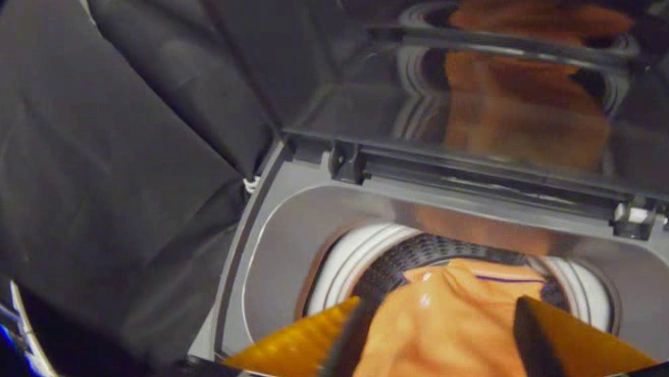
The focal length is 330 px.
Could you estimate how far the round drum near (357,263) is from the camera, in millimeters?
273 mm.
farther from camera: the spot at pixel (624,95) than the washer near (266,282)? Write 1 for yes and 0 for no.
0
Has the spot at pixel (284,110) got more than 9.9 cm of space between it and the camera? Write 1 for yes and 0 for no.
1
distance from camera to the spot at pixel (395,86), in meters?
0.167 m.
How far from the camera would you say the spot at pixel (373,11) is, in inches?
5.2 in.
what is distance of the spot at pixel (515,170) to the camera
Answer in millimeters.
169 mm.
